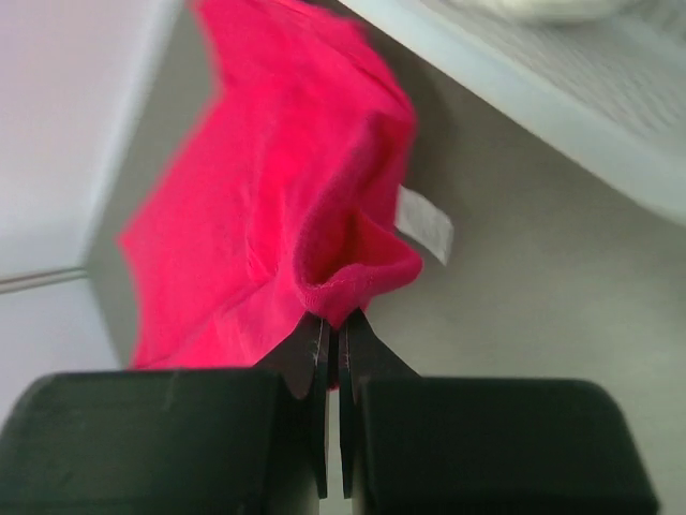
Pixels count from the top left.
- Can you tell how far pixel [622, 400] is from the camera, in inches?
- 9.2 in
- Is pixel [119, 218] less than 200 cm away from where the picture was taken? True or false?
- true
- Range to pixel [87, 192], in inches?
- 28.0 in
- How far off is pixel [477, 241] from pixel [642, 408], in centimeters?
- 12.9 cm
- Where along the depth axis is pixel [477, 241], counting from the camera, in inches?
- 10.9 in
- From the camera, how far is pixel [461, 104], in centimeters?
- 26.8 cm
